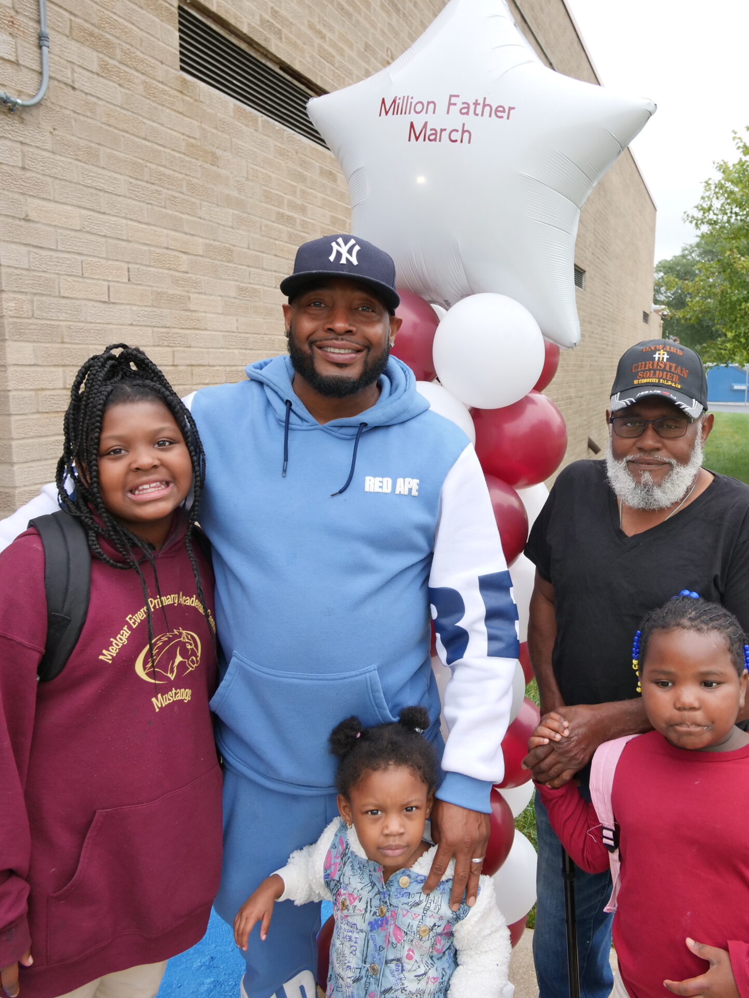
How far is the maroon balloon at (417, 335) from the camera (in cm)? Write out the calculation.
Edges: (420, 296), (416, 379)
True size ≈ 28.4 cm
Size in pixels = √((420 − 416)² + (379 − 296)²) = 83 px
Focal length ≈ 790 px
Depth = focal length × true size ÷ size in pixels = 790 × 28.4 ÷ 83 = 270.3 cm
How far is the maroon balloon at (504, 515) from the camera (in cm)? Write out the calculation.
Edges: (486, 473), (508, 566)
True size ≈ 31.1 cm
Size in pixels = √((508 − 486)² + (566 − 473)²) = 96 px
Depth = focal length × true size ÷ size in pixels = 790 × 31.1 ÷ 96 = 255.9 cm
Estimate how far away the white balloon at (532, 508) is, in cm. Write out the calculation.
Edges: (517, 489), (529, 530)
True size ≈ 16.0 cm
Size in pixels = √((529 − 517)² + (530 − 489)²) = 43 px
Depth = focal length × true size ÷ size in pixels = 790 × 16.0 ÷ 43 = 294.0 cm
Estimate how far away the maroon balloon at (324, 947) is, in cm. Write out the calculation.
Edges: (330, 916), (321, 985)
True size ≈ 20.3 cm
Size in pixels = √((330 − 321)² + (985 − 916)²) = 70 px
Depth = focal length × true size ÷ size in pixels = 790 × 20.3 ÷ 70 = 229.1 cm
